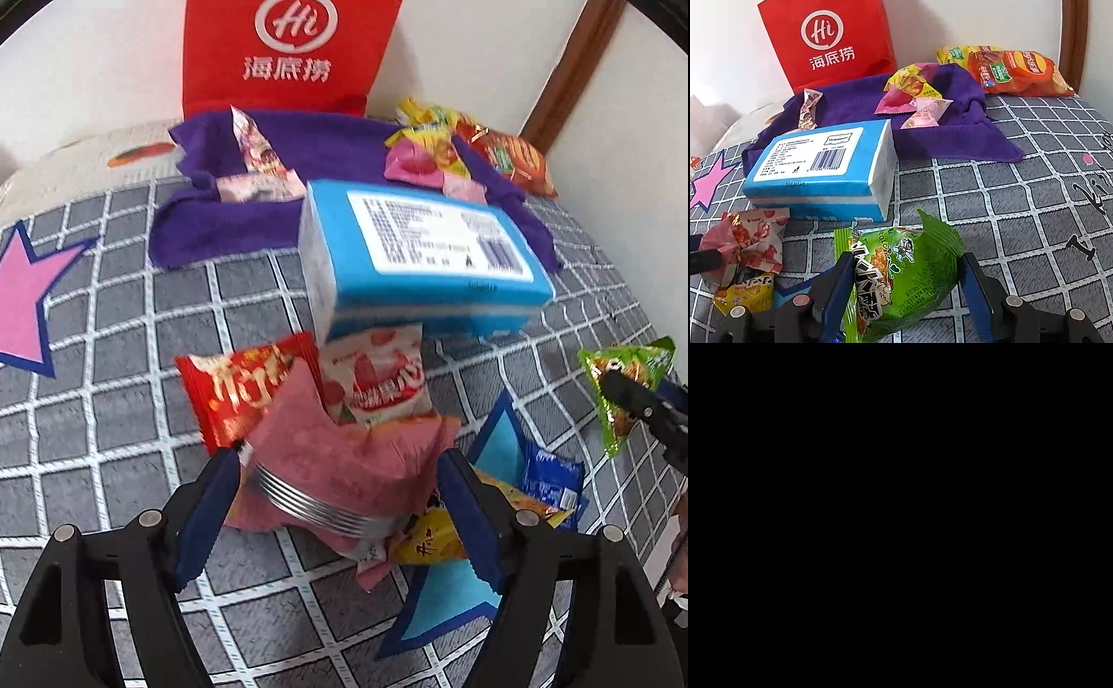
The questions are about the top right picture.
Prompt: Distance of the green snack bag at (904, 280) relative to pixel (832, 217)?
Response: 5 inches

Prompt: Which is farther from the spot the photo was taken from, pixel (832, 217) or the green snack bag at (904, 280)?
Response: pixel (832, 217)

Prompt: Could you estimate how far pixel (750, 112) is from the camera?
Response: 22 inches

Prompt: So how far away from us is pixel (933, 261) in this picture?
Response: 4 inches

Prompt: Less than 4 inches between the lens and pixel (801, 134)?
Response: no

Prompt: Looking at this photo, would you say pixel (1083, 234) is nearer to the camera than pixel (1073, 300)?
Response: no

Prompt: Please report the distance between the lens and pixel (989, 262).
Response: 6 inches

Prompt: Can you measure pixel (1083, 234) to pixel (933, 261)?
Response: 6 inches

